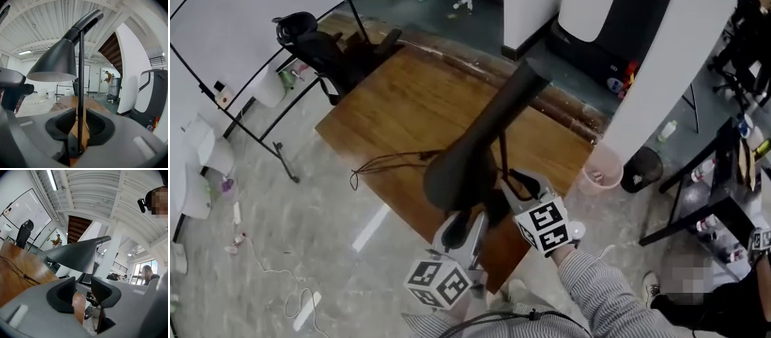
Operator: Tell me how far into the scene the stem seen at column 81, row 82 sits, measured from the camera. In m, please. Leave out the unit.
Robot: 0.09
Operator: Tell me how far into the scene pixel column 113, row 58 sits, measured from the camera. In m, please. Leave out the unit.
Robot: 2.21
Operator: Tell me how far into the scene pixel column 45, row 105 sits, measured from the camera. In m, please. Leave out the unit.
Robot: 1.59
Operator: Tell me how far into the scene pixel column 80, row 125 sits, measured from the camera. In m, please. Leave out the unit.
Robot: 0.09
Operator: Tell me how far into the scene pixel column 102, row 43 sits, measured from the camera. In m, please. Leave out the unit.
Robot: 1.65
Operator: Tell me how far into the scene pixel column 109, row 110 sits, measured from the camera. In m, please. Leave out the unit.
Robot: 1.25
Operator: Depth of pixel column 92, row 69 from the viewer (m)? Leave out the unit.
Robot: 3.70
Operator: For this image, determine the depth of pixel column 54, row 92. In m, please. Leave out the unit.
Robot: 3.05
